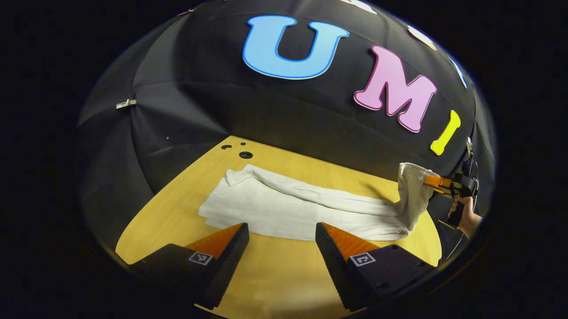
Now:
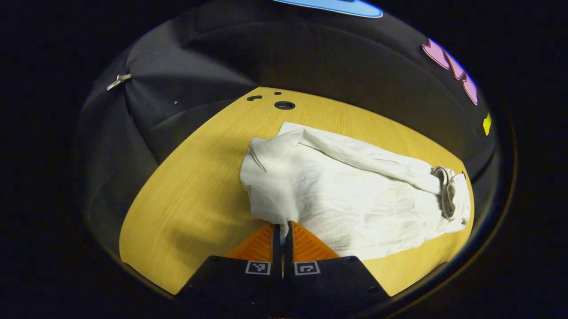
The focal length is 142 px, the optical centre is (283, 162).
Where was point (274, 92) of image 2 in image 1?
[240, 142]
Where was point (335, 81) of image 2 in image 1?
[283, 136]
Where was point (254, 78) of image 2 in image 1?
[228, 128]
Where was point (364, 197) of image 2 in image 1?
[283, 210]
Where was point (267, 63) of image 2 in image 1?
[238, 120]
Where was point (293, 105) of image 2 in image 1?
[251, 155]
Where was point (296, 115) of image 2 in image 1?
[252, 162]
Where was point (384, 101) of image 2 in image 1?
[319, 148]
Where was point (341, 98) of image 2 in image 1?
[287, 148]
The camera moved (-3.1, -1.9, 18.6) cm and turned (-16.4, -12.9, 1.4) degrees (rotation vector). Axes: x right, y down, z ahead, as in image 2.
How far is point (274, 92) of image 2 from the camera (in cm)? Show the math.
In image 1: (240, 142)
Lens distortion: too large to triangulate
Estimated depth ≈ 40.5 cm
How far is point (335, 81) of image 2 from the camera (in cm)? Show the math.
In image 1: (283, 136)
Lens distortion: too large to triangulate
Estimated depth ≈ 32.6 cm
